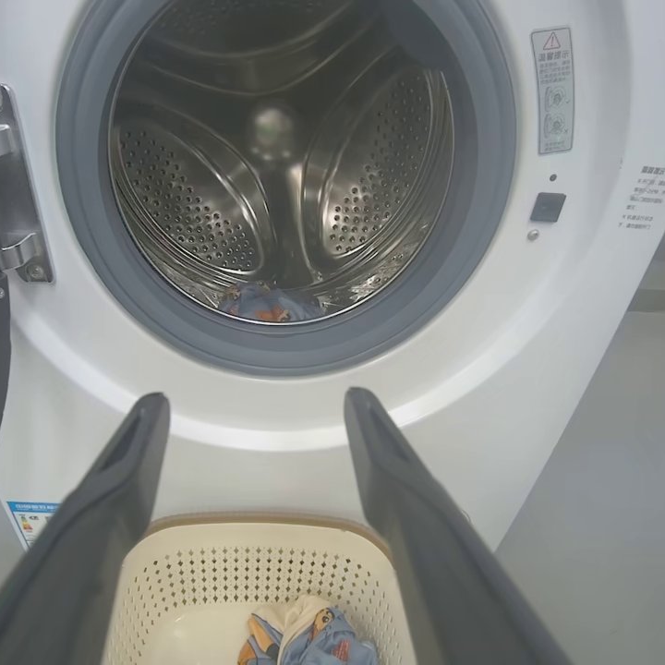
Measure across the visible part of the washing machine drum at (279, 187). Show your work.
Physical size ≈ 32.5 cm
Opposite edges: (64, 187), (507, 187)
Apparent size = 507 - 64 = 443 px
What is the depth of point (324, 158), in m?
0.649
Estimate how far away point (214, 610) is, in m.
0.506
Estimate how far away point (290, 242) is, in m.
0.715
